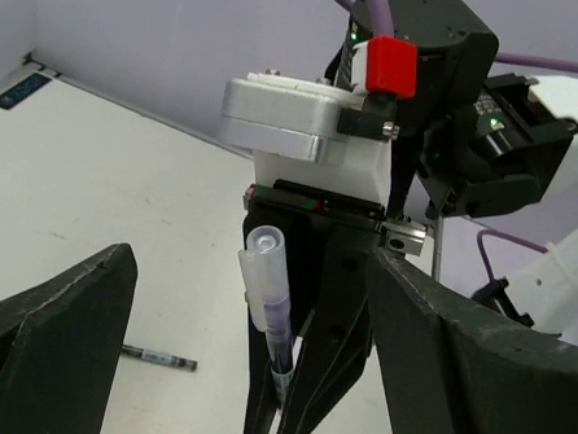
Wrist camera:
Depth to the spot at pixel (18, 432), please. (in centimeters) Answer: around 8.2 centimeters
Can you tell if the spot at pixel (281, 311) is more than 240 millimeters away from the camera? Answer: no
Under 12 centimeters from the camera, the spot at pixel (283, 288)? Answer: no
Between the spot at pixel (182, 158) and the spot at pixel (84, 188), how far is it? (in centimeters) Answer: around 15.6 centimeters
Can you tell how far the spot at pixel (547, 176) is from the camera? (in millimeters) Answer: around 302 millimeters
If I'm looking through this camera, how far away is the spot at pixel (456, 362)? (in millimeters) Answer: around 81 millimeters
